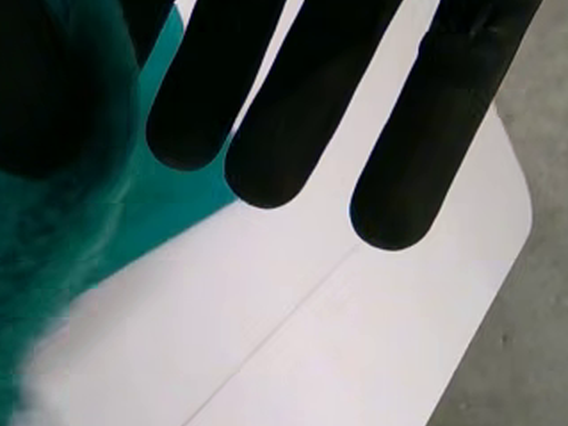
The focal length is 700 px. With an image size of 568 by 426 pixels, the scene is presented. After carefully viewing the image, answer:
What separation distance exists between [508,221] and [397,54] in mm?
204

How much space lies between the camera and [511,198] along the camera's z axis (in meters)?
0.701

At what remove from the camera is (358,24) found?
13.5cm

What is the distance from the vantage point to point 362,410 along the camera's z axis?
0.415 metres

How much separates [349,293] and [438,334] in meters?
0.109

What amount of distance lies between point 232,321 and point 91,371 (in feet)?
0.291

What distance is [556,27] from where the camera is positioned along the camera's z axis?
2.224ft

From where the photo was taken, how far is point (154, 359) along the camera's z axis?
302 mm

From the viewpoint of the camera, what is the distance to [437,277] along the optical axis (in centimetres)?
53.1

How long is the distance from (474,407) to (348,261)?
532 millimetres

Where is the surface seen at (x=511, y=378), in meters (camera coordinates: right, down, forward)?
(0.259, 0.191, 0.850)

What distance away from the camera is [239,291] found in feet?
1.166

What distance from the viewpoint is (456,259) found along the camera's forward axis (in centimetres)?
56.4

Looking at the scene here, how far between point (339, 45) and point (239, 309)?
234 mm

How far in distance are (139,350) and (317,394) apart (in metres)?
0.125

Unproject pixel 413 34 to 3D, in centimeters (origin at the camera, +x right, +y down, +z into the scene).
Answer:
(10.7, -15.0, 61.4)

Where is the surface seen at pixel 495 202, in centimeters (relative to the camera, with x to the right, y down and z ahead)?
(18.8, -0.9, 66.7)

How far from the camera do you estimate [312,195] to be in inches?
16.90
